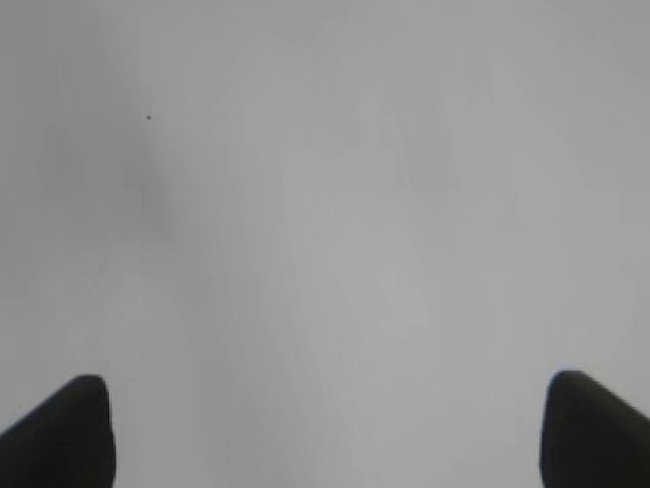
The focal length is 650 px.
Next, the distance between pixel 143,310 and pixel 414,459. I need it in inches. 5.5 inches
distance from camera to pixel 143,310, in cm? 29.3 centimetres
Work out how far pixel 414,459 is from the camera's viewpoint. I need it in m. 0.297 metres
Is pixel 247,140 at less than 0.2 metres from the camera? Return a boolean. false
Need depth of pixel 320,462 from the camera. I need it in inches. 11.9 inches
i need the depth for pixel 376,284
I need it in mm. 282 millimetres
